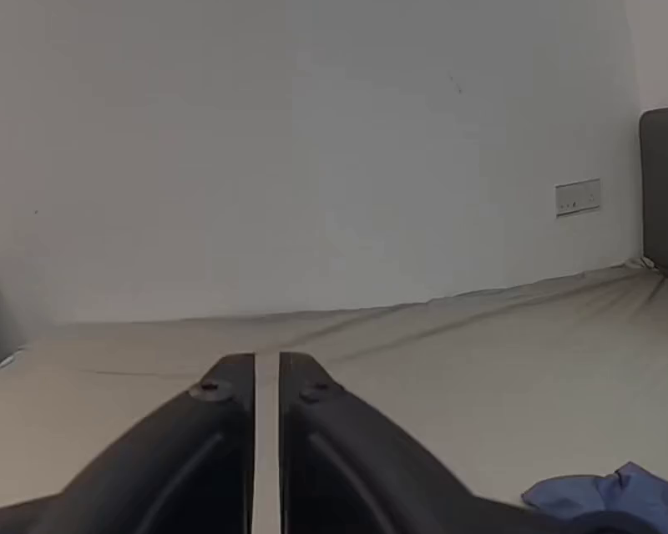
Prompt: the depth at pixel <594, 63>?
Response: Pixel <594, 63> sits about 1.31 meters away.

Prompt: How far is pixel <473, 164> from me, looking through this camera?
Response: Approximately 1.37 meters.

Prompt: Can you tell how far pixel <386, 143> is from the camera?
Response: 1.34 meters.

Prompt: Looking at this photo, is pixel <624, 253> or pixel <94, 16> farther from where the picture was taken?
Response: Pixel <624, 253>.

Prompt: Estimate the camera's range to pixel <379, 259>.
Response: Roughly 1.43 meters.

